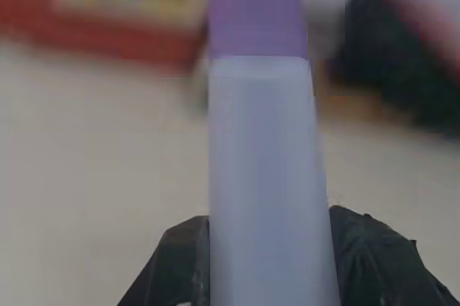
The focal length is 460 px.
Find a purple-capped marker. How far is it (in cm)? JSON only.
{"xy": [263, 202], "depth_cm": 9.1}
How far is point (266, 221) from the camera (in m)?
0.09
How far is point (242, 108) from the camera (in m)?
0.10
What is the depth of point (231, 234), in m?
0.09
